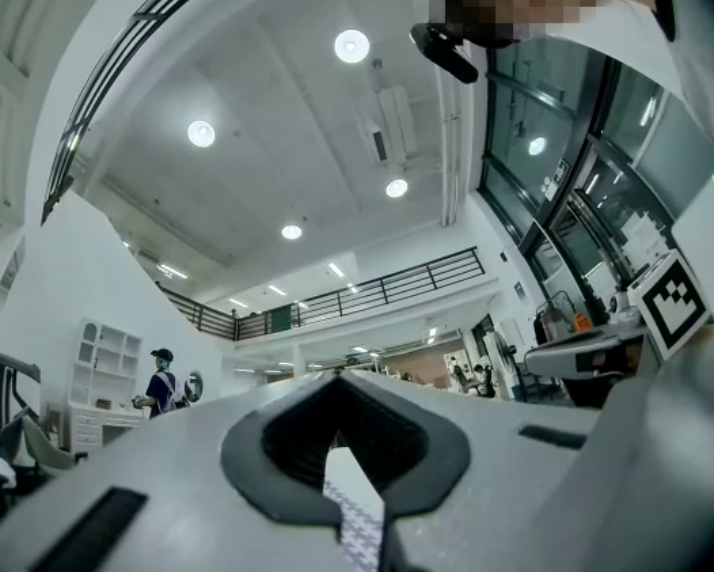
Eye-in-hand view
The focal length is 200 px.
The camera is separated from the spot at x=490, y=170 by 4.02 m.
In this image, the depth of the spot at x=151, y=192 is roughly 3.32 m.
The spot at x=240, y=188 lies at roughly 4.18 m from the camera.
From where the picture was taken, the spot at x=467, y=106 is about 2.89 m away.
